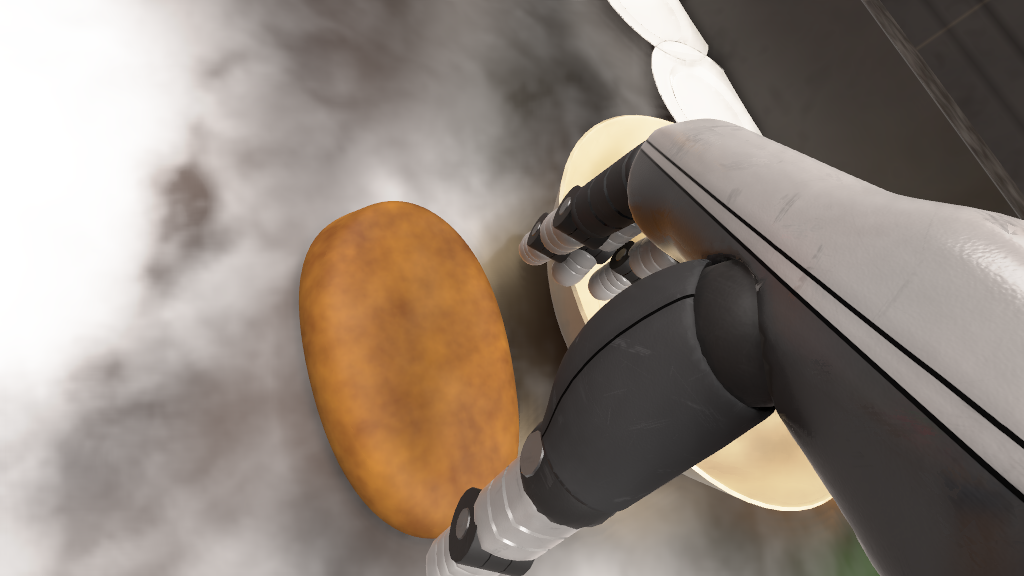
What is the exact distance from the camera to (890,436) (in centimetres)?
6.7

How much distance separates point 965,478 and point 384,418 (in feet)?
0.806

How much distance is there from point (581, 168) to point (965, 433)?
397mm

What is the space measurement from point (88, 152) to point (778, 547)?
2.006ft

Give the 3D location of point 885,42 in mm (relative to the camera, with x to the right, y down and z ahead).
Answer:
(493, -324, 647)

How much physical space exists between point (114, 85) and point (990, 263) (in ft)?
1.413

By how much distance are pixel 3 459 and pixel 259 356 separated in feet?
0.373

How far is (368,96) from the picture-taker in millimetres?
426

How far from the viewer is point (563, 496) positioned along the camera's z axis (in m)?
0.128

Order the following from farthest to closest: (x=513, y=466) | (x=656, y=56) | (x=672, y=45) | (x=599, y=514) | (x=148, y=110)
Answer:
(x=672, y=45), (x=656, y=56), (x=148, y=110), (x=513, y=466), (x=599, y=514)

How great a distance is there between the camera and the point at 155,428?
256 millimetres

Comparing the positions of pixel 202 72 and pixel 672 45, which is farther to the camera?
pixel 672 45

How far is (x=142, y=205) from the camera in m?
0.298

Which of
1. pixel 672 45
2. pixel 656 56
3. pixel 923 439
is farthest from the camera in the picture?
pixel 672 45

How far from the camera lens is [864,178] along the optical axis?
69.3cm

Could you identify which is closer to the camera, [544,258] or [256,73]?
[544,258]

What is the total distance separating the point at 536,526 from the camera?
0.464ft

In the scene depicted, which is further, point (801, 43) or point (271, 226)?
point (801, 43)

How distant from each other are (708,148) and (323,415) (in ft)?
0.790

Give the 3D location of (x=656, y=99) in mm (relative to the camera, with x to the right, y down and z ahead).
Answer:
(205, -267, 695)

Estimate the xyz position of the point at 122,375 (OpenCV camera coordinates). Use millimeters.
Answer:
(-205, 46, 258)

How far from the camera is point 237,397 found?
0.281 meters

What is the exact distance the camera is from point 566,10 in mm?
671
